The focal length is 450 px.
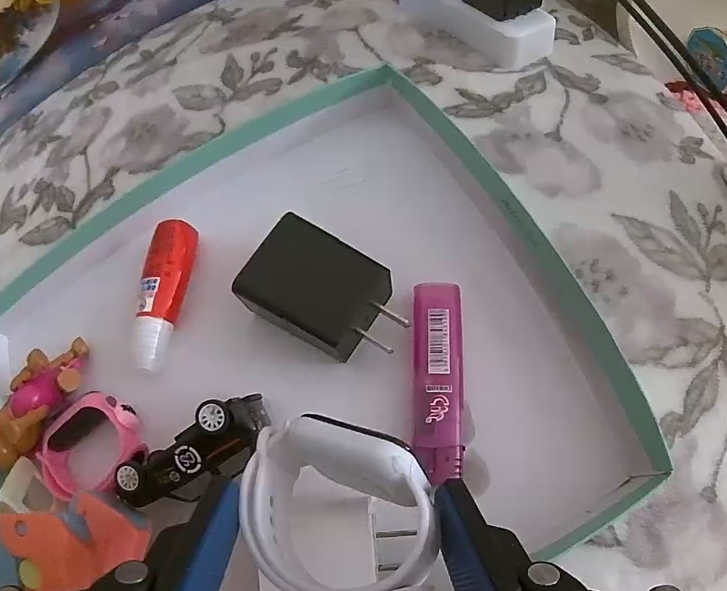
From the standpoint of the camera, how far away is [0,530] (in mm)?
91

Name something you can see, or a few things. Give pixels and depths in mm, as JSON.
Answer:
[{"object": "black charger", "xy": [313, 296], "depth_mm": 169}, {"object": "power strip", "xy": [477, 15], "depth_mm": 238}, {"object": "toy dog", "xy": [40, 402], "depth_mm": 168}, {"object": "pink watch", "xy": [91, 442], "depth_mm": 184}, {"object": "purple marker", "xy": [437, 365], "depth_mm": 167}, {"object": "black toy car", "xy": [193, 449], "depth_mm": 146}]

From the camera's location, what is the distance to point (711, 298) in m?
0.175

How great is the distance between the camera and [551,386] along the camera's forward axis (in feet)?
0.552

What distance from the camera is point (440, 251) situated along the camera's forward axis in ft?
0.653

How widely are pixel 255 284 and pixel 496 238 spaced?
108mm

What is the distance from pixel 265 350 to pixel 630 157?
0.221 meters

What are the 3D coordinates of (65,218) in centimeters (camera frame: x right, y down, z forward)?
(-19.8, -6.0, 25.2)

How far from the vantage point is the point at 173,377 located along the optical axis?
0.193 meters

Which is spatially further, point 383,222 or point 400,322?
point 383,222

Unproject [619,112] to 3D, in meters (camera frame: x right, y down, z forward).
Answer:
(0.156, -0.118, 0.227)

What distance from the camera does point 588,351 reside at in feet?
0.536

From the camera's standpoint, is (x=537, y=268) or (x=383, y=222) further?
(x=383, y=222)

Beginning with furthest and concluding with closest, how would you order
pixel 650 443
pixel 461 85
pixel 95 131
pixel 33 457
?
pixel 95 131
pixel 461 85
pixel 33 457
pixel 650 443

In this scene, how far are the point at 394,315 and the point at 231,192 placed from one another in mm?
118

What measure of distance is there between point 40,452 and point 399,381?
0.180 meters

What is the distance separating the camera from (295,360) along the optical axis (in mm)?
187

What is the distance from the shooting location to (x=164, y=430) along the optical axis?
18.3 centimetres
